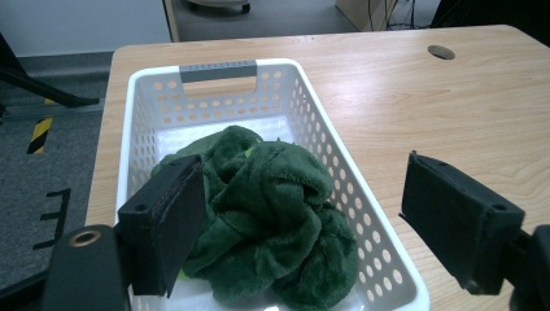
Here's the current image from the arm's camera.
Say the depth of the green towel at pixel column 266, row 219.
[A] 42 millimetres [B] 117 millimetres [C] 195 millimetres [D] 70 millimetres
[C] 195 millimetres
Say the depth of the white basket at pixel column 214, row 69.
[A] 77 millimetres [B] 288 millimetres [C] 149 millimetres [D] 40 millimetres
[B] 288 millimetres
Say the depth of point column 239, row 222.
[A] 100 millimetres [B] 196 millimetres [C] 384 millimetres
[B] 196 millimetres
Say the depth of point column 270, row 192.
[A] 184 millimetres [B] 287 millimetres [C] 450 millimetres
[A] 184 millimetres
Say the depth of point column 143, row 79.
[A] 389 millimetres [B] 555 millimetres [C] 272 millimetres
[C] 272 millimetres
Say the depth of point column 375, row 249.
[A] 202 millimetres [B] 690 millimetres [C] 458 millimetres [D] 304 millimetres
[A] 202 millimetres
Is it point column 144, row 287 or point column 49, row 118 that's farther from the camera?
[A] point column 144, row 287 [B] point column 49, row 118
[B] point column 49, row 118
